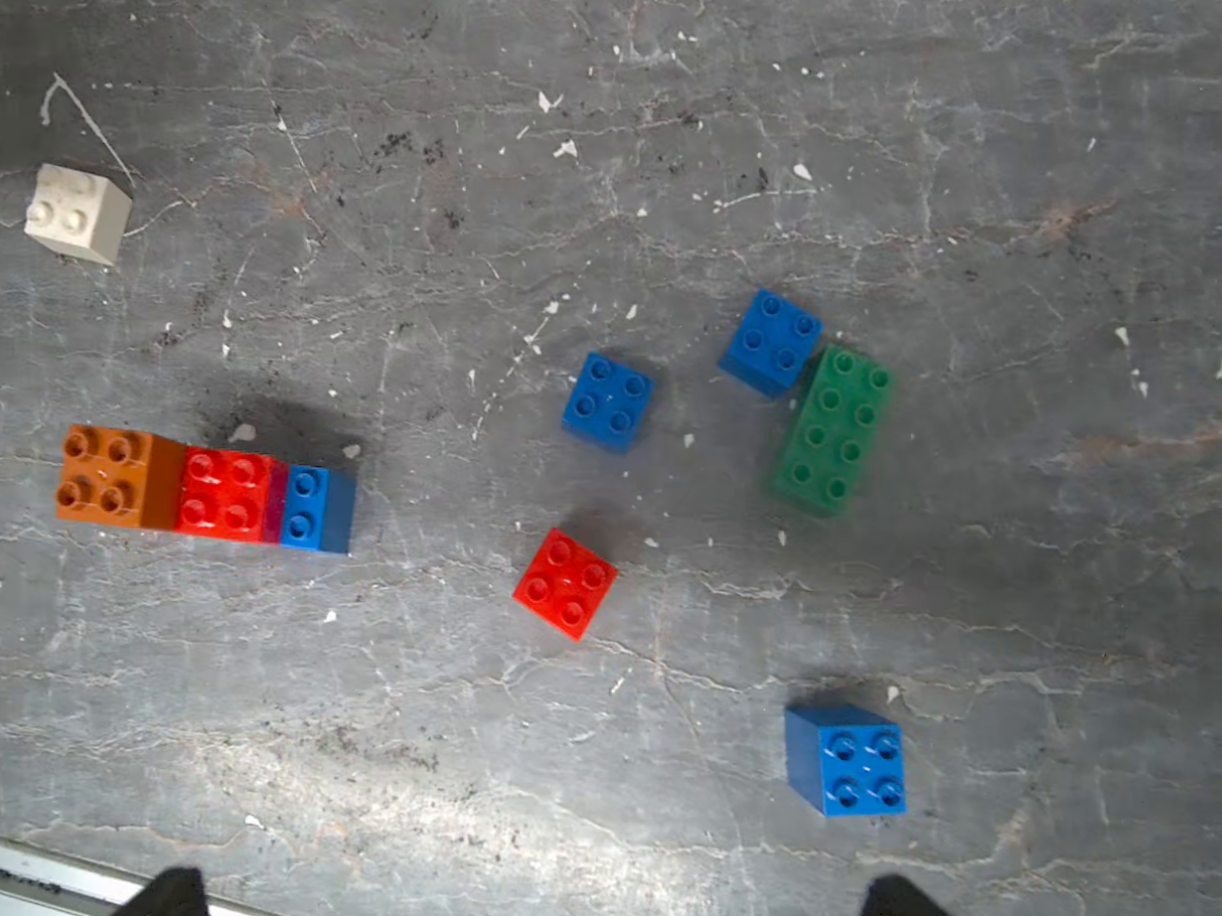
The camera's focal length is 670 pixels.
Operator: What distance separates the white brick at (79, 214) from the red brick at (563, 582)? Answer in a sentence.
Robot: Between the white brick at (79, 214) and the red brick at (563, 582), the distance is 26.6 centimeters.
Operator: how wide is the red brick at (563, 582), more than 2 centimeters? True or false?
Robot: True.
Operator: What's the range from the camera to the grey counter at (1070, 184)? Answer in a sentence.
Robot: From the lens, the grey counter is about 31.1 centimeters away.
